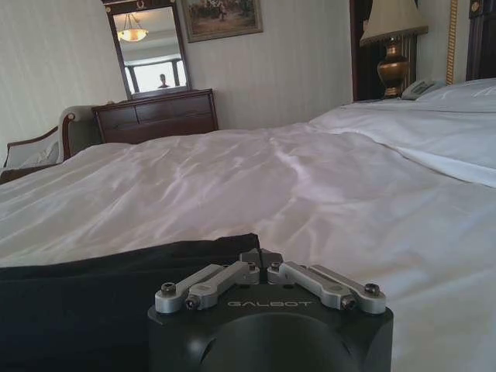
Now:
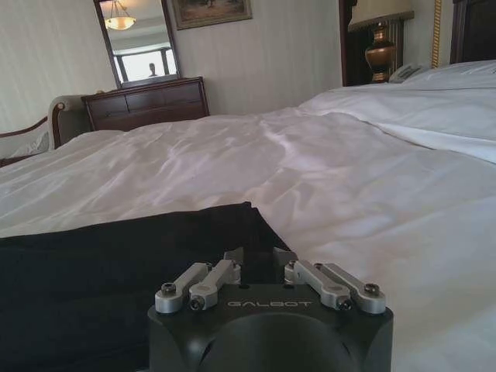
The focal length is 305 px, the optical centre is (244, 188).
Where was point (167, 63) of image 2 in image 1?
[177, 75]
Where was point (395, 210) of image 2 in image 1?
[429, 263]
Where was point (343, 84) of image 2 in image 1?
[354, 98]
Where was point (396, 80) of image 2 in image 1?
[409, 96]
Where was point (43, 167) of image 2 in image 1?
[46, 184]
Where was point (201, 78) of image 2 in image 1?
[210, 90]
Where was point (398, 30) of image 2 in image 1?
[411, 45]
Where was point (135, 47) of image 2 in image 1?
[146, 58]
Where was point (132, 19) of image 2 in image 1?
[145, 31]
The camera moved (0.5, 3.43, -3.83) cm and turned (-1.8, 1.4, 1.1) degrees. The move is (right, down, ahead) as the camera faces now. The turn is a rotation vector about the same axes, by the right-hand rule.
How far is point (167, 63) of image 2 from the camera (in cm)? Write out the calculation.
In image 1: (177, 75)
Lens distortion: small
Corrected for the turn = (177, 75) rotated by (1.8, -1.4, -1.1) degrees = (166, 65)
Parallax in y = 65 − 63 = 2 px, too small to triangulate
Depth by eye ≈ 322.6 cm
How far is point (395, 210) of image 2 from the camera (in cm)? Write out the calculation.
In image 1: (429, 263)
Lens distortion: small
Corrected for the turn = (429, 263) rotated by (1.8, -1.4, -1.1) degrees = (419, 249)
Parallax in y = 249 − 210 = 39 px
Pixels from centre = 249 − 188 = 61 px
Depth = (focal length × move down − pixels from centre × move ahead) ÷ parallax = (305 × 3.43 − 61 × (-3.83)) ÷ 39 = (1046.15 − (-233.63)) ÷ 39 = 1279.78 ÷ 39 = 32.8 cm
